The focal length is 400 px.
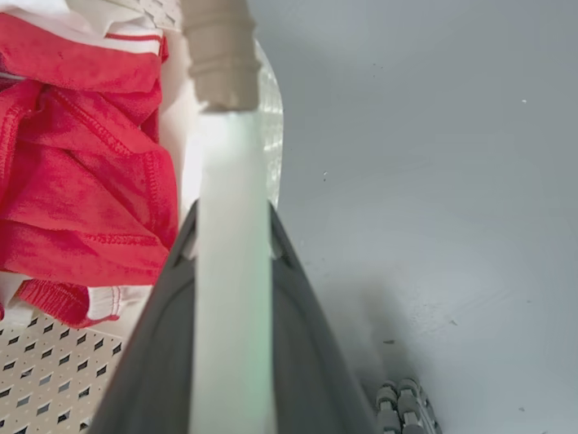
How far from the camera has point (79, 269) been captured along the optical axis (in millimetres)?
196

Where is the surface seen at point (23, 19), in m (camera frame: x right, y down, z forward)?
(-0.123, -0.092, 0.163)

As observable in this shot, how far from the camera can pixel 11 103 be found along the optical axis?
0.550 ft

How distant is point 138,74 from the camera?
18.8 centimetres

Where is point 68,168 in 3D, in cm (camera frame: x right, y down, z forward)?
(-11.4, -2.5, 19.2)

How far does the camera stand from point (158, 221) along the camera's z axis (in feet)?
0.694

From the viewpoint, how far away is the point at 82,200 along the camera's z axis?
19.3 centimetres

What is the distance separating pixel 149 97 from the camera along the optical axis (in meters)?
0.199

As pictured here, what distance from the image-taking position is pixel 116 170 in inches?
8.00

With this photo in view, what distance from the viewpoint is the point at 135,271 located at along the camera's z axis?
204 millimetres

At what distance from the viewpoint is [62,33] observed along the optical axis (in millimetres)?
170

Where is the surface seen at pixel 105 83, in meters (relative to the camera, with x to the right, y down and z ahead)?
(-0.090, -0.066, 0.183)
